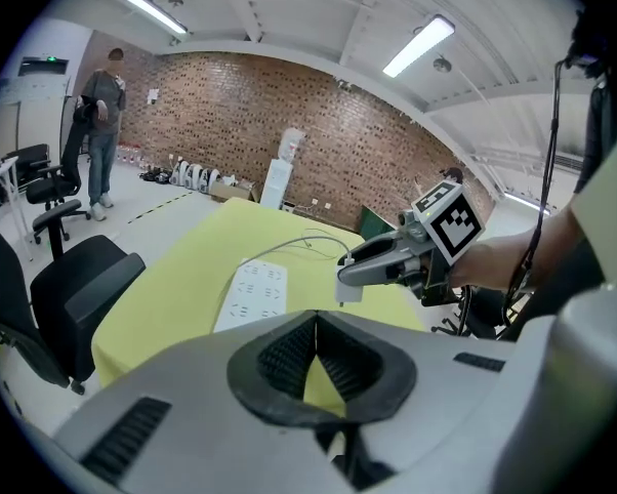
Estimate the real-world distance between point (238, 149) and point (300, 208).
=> 146 cm
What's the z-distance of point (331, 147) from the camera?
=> 215 cm
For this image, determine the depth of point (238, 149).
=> 212 cm
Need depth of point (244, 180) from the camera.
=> 217 cm
